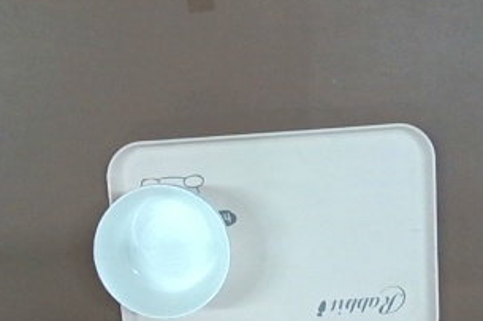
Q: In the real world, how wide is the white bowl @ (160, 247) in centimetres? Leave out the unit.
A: 11.9
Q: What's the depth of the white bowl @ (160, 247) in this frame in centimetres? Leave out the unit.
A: 57.4
